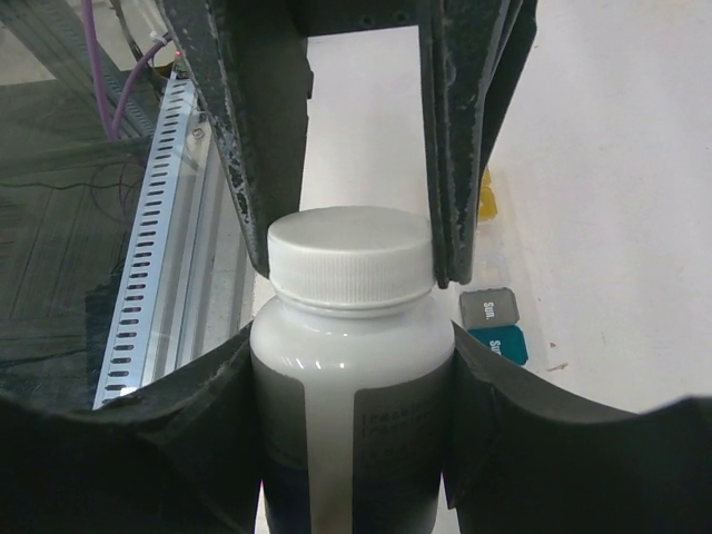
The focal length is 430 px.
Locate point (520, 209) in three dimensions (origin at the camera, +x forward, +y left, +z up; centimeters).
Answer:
(36.2, -13.6, 5.1)

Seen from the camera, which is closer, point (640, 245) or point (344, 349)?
point (344, 349)

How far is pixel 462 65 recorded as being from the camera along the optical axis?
0.077 metres

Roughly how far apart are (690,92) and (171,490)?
0.499 metres

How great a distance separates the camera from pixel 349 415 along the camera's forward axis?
0.097m

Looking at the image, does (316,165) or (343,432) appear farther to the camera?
(316,165)

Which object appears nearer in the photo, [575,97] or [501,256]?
[501,256]

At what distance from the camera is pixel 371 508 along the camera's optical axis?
0.106m

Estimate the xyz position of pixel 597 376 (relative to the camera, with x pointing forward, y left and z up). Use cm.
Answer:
(30.2, -16.9, -7.5)

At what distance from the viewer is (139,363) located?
0.356 m

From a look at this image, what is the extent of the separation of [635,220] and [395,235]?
0.329 meters

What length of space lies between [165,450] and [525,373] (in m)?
0.071

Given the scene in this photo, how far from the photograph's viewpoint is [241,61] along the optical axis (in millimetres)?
92

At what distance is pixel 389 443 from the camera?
3.98 inches

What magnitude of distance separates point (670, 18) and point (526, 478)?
21.13 inches

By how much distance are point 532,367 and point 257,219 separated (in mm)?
269

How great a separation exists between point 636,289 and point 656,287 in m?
0.015

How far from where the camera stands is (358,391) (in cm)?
9.5

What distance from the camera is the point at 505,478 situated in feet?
0.243

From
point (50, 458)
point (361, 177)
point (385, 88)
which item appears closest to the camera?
point (50, 458)

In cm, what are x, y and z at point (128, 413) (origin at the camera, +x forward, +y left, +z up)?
(6.9, 3.7, -2.3)

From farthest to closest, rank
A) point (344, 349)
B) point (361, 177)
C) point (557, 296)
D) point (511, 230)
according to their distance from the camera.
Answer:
point (361, 177)
point (511, 230)
point (557, 296)
point (344, 349)

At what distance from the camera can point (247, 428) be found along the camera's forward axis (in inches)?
4.08
